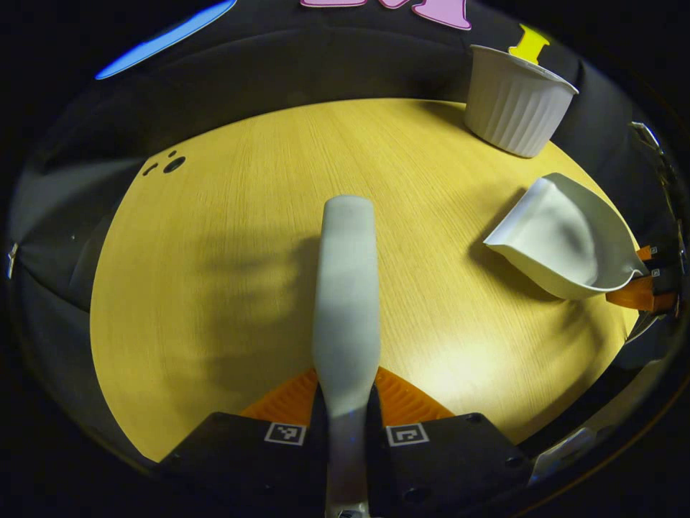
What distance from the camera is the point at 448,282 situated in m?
0.17

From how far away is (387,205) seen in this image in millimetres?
211

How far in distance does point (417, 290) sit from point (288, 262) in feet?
0.34

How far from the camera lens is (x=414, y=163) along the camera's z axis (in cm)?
24.2

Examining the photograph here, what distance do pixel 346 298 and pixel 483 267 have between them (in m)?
0.14

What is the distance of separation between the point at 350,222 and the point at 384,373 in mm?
100

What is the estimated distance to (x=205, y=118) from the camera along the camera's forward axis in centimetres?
28.7

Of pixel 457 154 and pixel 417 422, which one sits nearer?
pixel 417 422

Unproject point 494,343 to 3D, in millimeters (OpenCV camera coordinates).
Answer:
(119, 75, 143)

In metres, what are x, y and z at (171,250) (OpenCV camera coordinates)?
(-0.181, -0.011, 0.191)

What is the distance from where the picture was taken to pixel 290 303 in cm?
16.6

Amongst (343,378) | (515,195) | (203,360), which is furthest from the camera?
(515,195)

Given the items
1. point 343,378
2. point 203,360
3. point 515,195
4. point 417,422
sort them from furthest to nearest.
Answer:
point 515,195, point 203,360, point 343,378, point 417,422

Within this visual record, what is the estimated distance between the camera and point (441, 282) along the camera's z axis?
170 millimetres

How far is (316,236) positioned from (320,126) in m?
0.23

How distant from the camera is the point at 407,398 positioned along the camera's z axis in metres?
0.09

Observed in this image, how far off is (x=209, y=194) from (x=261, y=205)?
8.0 cm

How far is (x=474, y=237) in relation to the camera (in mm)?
191

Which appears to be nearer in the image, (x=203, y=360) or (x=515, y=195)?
(x=203, y=360)

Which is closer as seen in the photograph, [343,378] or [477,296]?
[343,378]

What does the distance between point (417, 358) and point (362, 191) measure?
17.9 cm

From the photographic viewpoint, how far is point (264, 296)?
0.17 metres

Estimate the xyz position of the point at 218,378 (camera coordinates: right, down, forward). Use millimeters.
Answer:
(-98, 104, 134)
